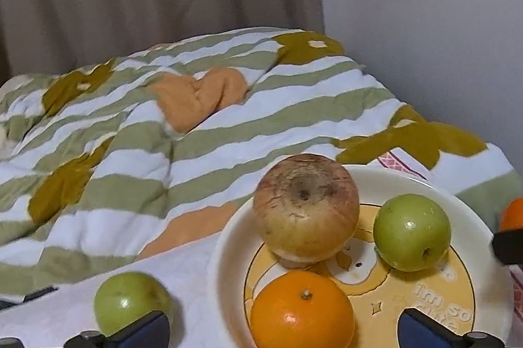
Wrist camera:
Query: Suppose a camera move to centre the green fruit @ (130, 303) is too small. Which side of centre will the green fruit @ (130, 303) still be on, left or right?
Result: left
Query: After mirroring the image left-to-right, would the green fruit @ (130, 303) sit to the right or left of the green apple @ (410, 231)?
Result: right
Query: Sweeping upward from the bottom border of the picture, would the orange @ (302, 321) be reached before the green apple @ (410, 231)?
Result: yes
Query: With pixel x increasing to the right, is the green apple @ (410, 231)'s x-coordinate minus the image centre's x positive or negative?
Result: positive
